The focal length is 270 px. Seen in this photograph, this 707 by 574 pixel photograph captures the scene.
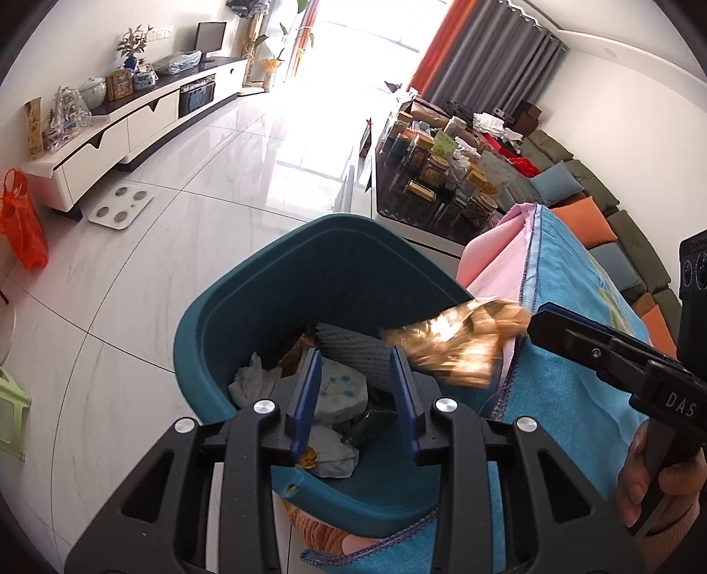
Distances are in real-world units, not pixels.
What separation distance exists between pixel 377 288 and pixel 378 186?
641 millimetres

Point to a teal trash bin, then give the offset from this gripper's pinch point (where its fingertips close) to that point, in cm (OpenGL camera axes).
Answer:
[248,287], offset (-7.1, 3.3, -3.8)

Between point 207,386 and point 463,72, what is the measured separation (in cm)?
378.9

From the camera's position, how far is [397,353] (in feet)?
0.36

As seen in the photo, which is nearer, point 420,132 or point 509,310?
point 509,310

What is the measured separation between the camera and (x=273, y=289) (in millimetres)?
200

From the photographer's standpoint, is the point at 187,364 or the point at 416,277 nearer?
the point at 187,364

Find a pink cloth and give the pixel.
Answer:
[495,265]

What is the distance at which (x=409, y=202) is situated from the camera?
0.83 m

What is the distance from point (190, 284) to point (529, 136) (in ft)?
10.82

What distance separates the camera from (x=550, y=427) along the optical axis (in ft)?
0.33

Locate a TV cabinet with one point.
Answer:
(133, 119)

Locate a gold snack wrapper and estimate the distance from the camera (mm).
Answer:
(455,345), 152 mm

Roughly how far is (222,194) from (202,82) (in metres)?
1.04

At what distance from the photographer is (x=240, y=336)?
0.19 metres

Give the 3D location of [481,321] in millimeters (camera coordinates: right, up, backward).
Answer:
(75, -22, -151)

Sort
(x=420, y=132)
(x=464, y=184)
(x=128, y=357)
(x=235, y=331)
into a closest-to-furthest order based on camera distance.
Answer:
(x=235, y=331)
(x=128, y=357)
(x=464, y=184)
(x=420, y=132)

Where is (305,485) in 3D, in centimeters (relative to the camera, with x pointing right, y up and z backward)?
(-2.4, -9.1, -9.8)

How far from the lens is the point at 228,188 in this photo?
1.19 metres

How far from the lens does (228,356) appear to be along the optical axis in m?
0.19

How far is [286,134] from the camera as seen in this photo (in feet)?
5.72
